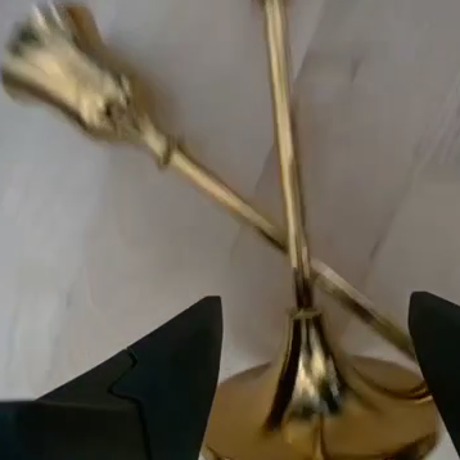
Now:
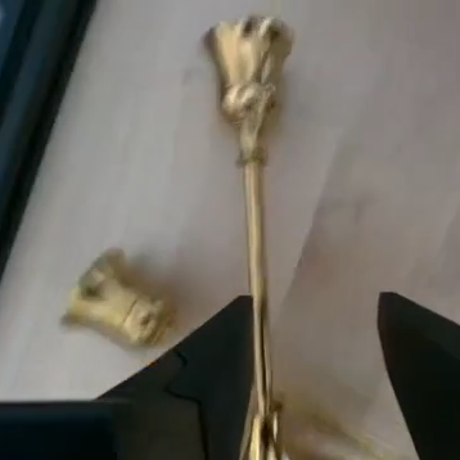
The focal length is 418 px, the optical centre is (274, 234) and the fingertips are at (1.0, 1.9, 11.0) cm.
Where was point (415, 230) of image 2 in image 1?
[423, 95]
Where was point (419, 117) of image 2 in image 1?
out of view
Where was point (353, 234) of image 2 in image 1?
[346, 97]
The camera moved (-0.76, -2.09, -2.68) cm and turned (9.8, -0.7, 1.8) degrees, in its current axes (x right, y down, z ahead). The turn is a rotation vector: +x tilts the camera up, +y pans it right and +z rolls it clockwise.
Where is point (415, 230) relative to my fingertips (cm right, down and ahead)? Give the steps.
Same point in image 1: (423, 95)
Lens distortion: small
Corrected for the turn = (423, 95) rotated by (-9.8, 0.7, -1.8) degrees = (419, 166)
Disparity in y = 166 - 230 = -64 px
Pixels from centre = 166 - 234 = -68 px
Depth = (focal length * move down - pixels from centre * move ahead) / disparity = (418 * (-2.09) - (-68) * (-2.68)) / (-64) = (-873.62 - 182.24) / (-64) = -1055.86 / (-64) = 16.5 cm
Right of the camera = (x - centre x) * depth / focal length = (415 - 274) * 16.5 / 418 = 5.6 cm
Down from the camera = (y - centre y) * depth / focal length = (230 - 234) * 16.5 / 418 = -0.2 cm
Offset = (right, down, depth) - fingertips = (5.6, -0.2, 16.5) - (1.0, 1.9, 11.0) = (4.6, -2.1, 5.5) cm
Is that point where the fingertips would close? no
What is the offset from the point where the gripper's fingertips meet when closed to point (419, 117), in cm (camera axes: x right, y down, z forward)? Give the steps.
Same point in image 1: out of view, so can't triangulate
Estimated depth ≈ 16.2 cm
Right of the camera = (x - centre x) * depth / focal length = (419 - 274) * 16.2 / 418 = 5.6 cm
Down from the camera = (y - centre y) * depth / focal length = (117 - 234) * 16.2 / 418 = -4.5 cm
Offset = (right, down, depth) - fingertips = (5.6, -4.5, 16.2) - (1.0, 1.9, 11.0) = (4.6, -6.4, 5.2) cm
Is that point where the fingertips would close? no
